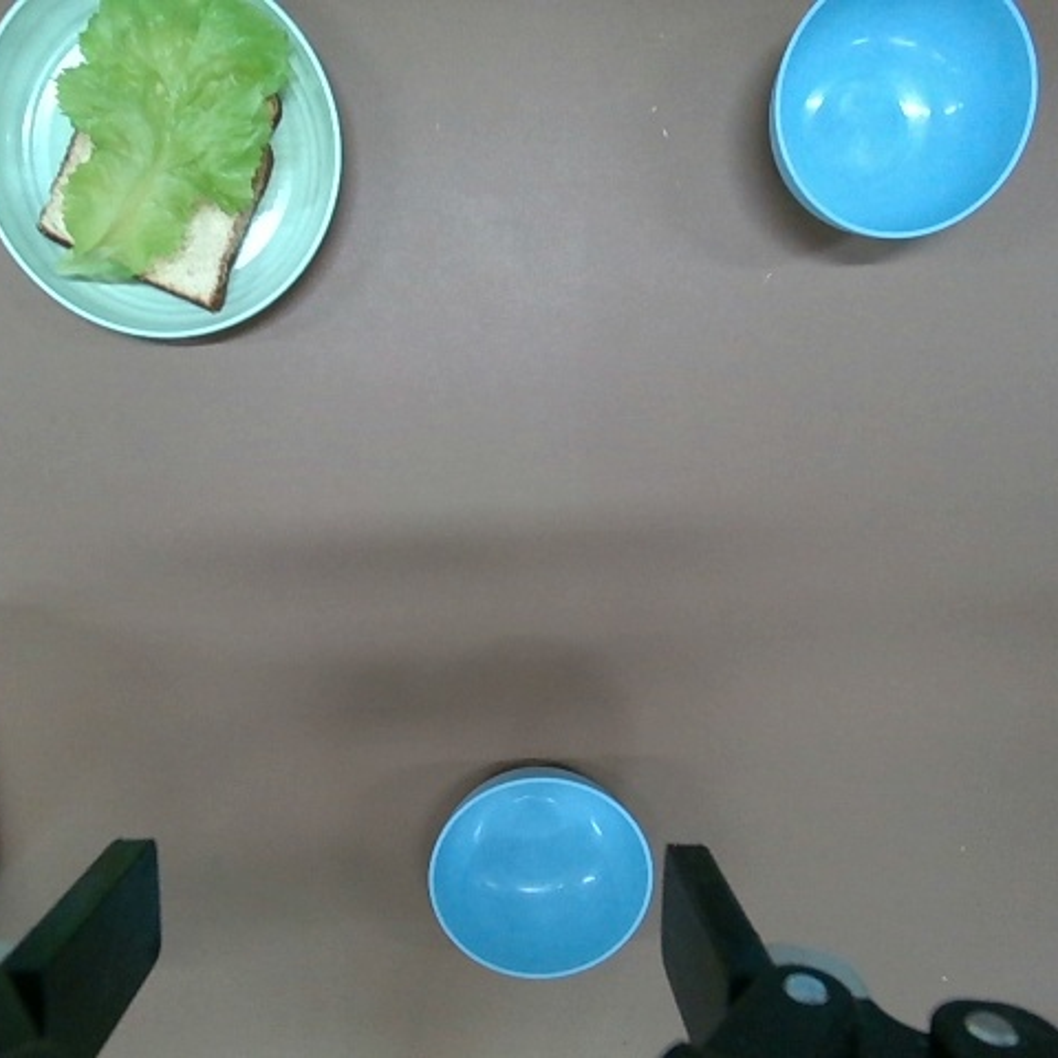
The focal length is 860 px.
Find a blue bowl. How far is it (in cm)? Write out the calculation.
Location: (543, 865)
Edge pixels: (464, 951), (615, 800)
Size in pixels = sqrt((615 - 464)^2 + (951 - 800)^2) = 214 px
Actual size: about 13.4 cm
Distance = focal length * actual size / size in pixels = 860 * 13.4 / 214 = 53.9 cm
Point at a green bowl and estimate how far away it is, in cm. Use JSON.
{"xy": [18, 131], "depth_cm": 46.6}
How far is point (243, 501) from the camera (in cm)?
52.0
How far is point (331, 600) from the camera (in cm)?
53.3
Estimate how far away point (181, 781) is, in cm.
55.7
